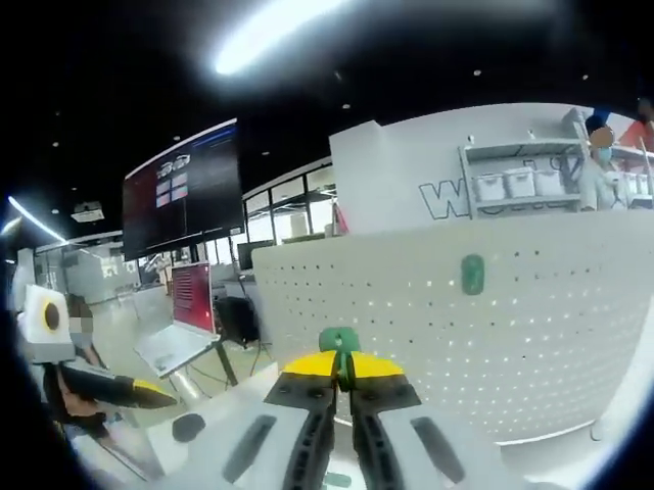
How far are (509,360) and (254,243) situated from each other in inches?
117.82

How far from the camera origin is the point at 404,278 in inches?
9.62

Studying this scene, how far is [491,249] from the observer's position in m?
0.19

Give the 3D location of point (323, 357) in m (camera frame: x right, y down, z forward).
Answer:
(-0.008, 0.052, 0.096)

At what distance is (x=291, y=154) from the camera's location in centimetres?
346.1

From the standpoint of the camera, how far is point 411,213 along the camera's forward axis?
2.64 metres

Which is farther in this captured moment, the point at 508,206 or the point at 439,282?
the point at 508,206

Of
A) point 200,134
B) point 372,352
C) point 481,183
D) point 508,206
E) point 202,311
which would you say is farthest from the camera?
point 508,206

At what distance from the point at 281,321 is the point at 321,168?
3.93 meters

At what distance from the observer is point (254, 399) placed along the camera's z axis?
1.407 feet

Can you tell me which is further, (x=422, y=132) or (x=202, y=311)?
(x=422, y=132)

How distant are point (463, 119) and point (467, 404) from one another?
295.2 centimetres

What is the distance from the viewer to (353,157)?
2767 mm

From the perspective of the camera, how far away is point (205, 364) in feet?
5.51

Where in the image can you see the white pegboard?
(531, 337)

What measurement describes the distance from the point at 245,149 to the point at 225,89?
4.842 feet

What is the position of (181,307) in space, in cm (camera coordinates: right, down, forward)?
(-62.4, 22.2, 65.9)

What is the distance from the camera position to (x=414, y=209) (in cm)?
260.7
